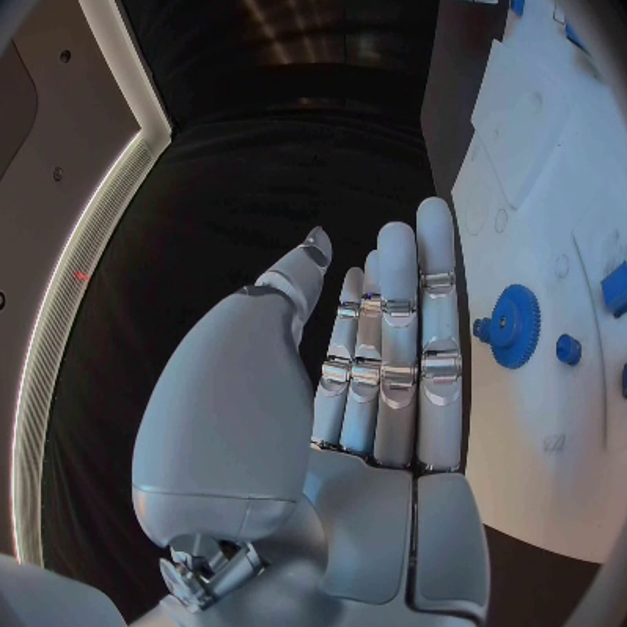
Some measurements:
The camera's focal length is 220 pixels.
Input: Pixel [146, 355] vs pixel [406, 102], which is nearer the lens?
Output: pixel [146, 355]
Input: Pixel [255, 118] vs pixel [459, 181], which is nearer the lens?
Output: pixel [459, 181]
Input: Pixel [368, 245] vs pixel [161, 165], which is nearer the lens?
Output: pixel [368, 245]
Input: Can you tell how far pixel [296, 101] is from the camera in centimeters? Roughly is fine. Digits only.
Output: 115
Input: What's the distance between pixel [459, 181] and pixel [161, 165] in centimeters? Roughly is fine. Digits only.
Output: 162
